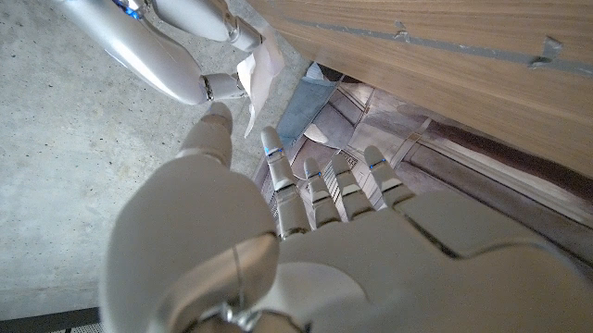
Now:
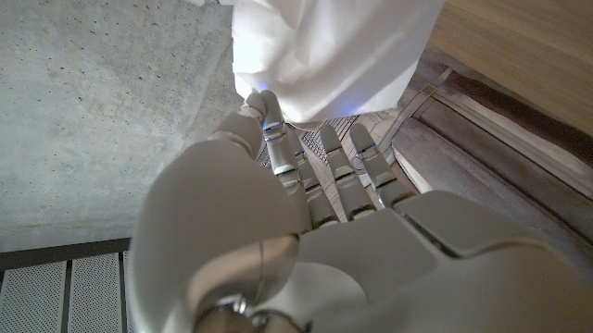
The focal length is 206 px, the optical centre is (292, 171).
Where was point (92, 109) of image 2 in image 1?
[119, 171]
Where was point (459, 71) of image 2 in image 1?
[437, 120]
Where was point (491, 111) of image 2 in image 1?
[472, 151]
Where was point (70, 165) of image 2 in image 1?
[90, 223]
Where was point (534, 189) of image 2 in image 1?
[527, 218]
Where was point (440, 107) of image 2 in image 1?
[426, 151]
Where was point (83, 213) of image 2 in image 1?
[92, 273]
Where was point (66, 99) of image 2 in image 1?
[99, 164]
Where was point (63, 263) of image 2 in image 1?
[62, 331]
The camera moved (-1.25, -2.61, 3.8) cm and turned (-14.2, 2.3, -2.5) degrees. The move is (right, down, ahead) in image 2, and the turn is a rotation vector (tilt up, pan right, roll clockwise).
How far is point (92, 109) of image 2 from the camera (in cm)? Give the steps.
Same point in image 1: (119, 171)
Lens distortion: small
With the camera's turn undone = (119, 171) rotated by (14.2, -2.3, 2.5) degrees = (99, 109)
Parallax in x = 99 - 92 = 7 px, too small to triangulate
Estimated depth ≈ 71.9 cm
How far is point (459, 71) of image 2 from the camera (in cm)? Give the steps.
Same point in image 1: (437, 120)
Lens distortion: small, but non-square pixels can throw off triangulation
Estimated depth ≈ 44.6 cm
